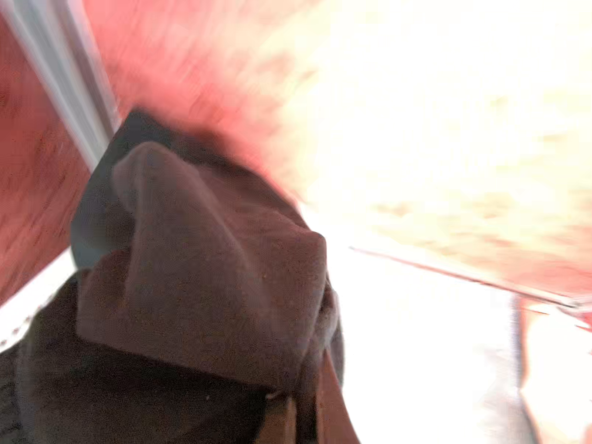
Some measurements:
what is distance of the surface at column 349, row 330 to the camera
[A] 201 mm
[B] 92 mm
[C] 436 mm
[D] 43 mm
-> C
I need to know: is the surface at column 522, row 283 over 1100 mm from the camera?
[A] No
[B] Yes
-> A
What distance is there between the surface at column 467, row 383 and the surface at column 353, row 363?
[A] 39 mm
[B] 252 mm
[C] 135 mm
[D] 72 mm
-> B
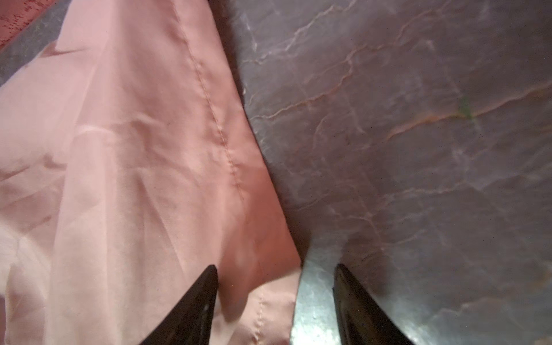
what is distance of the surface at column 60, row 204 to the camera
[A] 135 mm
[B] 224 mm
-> A
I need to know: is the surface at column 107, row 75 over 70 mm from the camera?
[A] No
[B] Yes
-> B
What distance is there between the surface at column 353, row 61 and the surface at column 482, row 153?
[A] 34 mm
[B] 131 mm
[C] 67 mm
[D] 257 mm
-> C
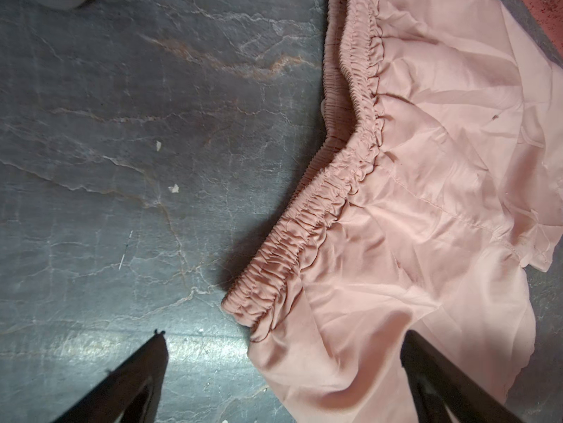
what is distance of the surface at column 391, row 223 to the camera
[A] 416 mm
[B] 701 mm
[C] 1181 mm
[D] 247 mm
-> D
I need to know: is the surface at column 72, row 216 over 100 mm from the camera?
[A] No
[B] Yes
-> B
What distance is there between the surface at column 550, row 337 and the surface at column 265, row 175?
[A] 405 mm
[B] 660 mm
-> B
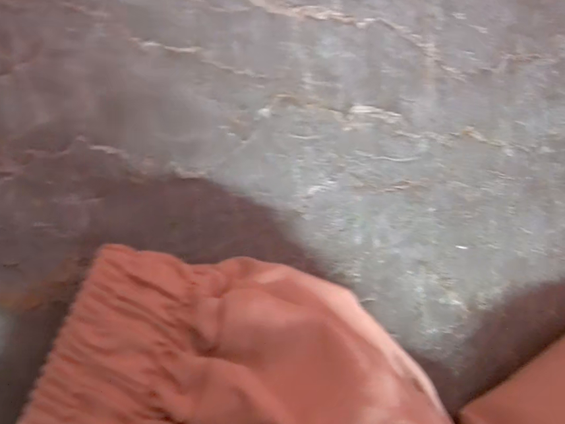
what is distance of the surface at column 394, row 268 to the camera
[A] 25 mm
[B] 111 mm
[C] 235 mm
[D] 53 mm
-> C
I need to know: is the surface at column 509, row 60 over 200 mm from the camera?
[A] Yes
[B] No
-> A
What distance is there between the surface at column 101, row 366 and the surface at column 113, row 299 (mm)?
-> 18 mm
